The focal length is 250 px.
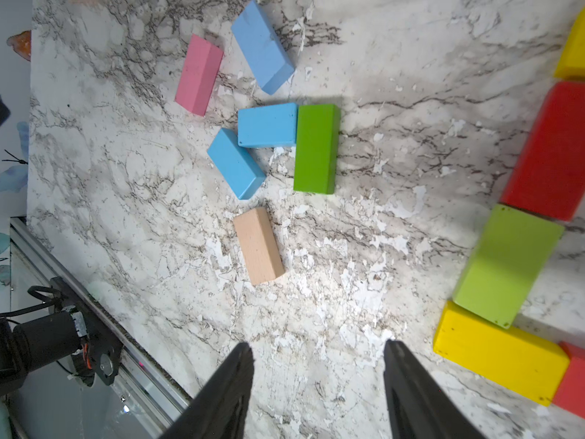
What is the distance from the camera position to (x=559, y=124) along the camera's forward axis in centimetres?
11.2

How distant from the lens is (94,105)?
0.358 meters

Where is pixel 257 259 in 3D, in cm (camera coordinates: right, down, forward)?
(-2.9, 3.3, 21.7)

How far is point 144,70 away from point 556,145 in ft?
1.235

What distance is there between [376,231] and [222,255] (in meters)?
0.160

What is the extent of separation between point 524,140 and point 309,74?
150mm

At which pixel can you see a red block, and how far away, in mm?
[567, 148], 111 mm

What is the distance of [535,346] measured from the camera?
125 mm

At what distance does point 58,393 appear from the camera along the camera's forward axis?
488 millimetres

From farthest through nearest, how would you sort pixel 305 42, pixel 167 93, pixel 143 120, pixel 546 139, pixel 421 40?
1. pixel 143 120
2. pixel 167 93
3. pixel 305 42
4. pixel 421 40
5. pixel 546 139

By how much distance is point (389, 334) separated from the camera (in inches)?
7.05

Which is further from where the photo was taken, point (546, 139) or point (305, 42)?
point (305, 42)

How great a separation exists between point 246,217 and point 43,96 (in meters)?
0.459

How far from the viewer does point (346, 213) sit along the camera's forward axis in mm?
188

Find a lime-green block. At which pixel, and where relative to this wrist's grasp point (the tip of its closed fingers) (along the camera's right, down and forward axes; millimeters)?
[506,262], offset (111, -27, 33)

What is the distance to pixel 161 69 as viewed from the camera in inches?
11.11

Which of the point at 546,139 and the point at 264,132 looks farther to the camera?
the point at 264,132

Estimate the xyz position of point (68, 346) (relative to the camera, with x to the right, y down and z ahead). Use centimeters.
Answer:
(-31.9, 17.0, 38.2)

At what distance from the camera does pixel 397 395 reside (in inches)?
3.19
